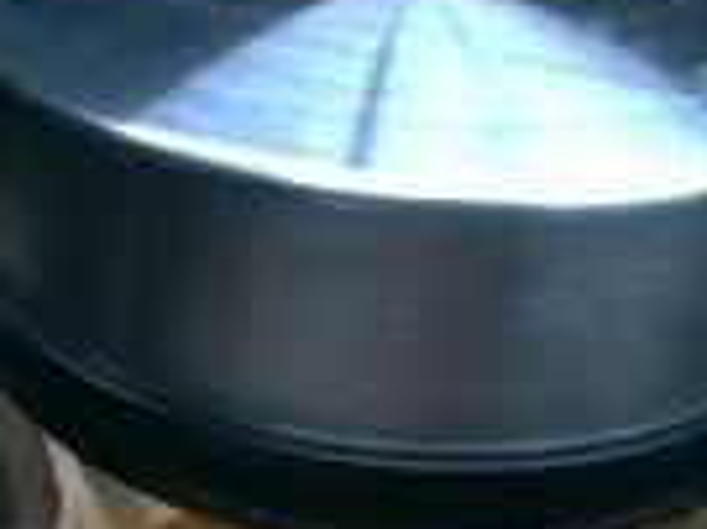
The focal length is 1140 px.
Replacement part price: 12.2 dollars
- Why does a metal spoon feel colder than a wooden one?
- Metal conducts heat away from your hand faster than wood does.
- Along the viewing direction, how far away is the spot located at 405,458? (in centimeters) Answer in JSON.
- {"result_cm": 6.1}
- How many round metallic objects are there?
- Just one
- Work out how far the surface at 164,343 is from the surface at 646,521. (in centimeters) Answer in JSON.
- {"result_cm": 3.0}
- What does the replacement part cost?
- The replacement part costs 12.2 dollars.
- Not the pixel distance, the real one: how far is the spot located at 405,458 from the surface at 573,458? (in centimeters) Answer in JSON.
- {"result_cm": 0.9}
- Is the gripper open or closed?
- Can't tell, no gripper is visible
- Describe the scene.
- A blurry close-up shows a rounded object with a dark, brushed-metal side and a shiny top catching a bright bluish-white reflection. A black curved edge runs below it. Small patches of a pale and orange-brown background show at the bottom.
